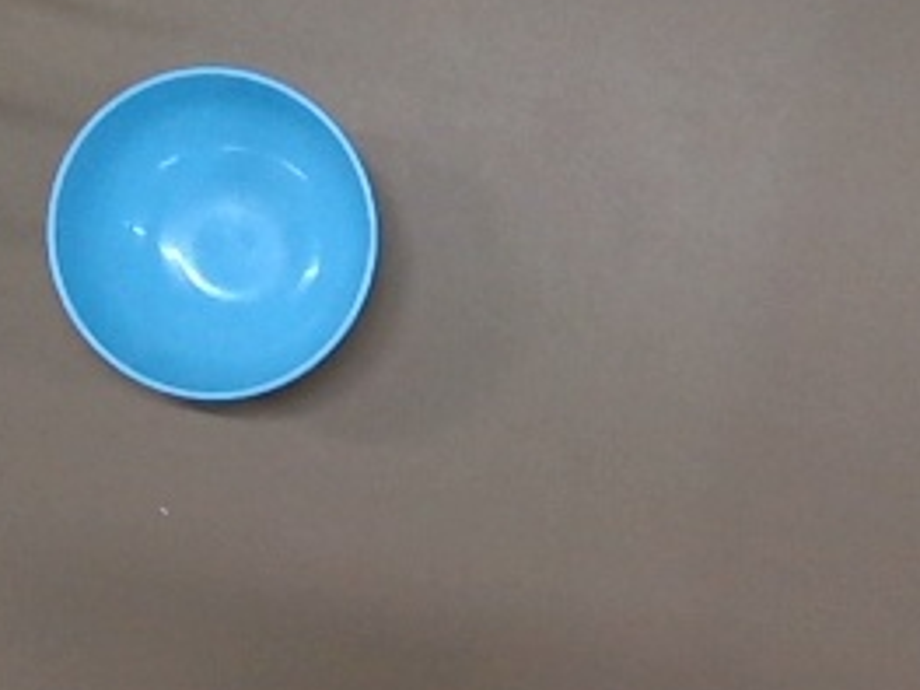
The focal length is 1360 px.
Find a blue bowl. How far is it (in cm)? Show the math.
Location: (211, 232)
Opposite edges: (213, 68), (213, 401)
Size in pixels = 401 - 68 = 333 px
Physical size: about 13.8 cm
Depth = focal length * physical size / size in pixels = 1360 * 13.8 / 333 = 56.4 cm
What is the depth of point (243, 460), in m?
0.609
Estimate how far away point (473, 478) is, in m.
0.610
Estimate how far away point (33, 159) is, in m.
0.601
